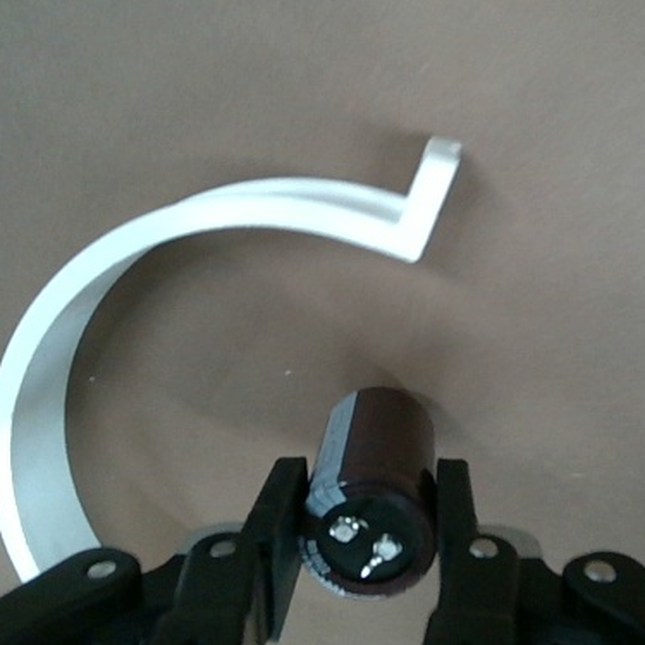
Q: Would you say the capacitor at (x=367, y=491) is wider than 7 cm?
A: No.
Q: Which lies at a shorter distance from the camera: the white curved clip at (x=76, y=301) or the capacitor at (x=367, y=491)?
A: The capacitor is closest.
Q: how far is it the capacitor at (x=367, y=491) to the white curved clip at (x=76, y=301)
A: Just about 0.087 m.
